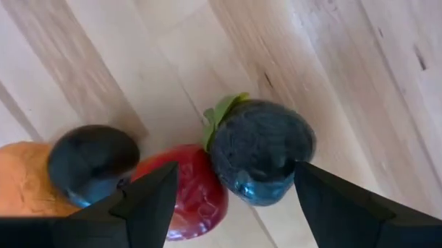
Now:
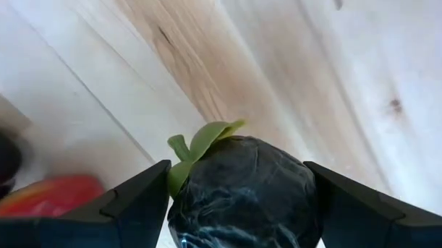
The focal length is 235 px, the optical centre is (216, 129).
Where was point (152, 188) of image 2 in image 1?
on the gripper
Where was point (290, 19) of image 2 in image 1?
[374, 76]
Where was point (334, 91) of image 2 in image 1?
[409, 138]
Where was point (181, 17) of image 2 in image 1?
[283, 67]
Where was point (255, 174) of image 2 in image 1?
moved
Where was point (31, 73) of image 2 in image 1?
[161, 97]
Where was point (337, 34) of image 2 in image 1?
[416, 90]
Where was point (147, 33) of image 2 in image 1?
[255, 77]
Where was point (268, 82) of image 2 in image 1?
[348, 124]
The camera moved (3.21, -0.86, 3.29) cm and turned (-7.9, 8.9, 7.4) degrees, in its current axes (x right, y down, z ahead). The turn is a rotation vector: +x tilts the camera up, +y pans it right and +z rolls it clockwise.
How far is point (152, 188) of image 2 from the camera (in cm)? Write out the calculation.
In image 1: it moves with the camera, so can't triangulate
Depth: about 8.1 cm
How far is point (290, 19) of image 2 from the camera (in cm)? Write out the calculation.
In image 1: (374, 76)
Lens distortion: small
Corrected for the turn = (374, 76) rotated by (7.9, -8.9, -7.4) degrees = (322, 30)
Parallax in x = 322 - 290 = 32 px
Pixels from centre = 322 - 216 = 106 px
Depth = (focal length * move right - pixels from centre * move ahead) / parallax = (235 * 3.21 - 106 * 3.29) / 32 = (754.35 - 348.74) / 32 = 405.61 / 32 = 12.7 cm
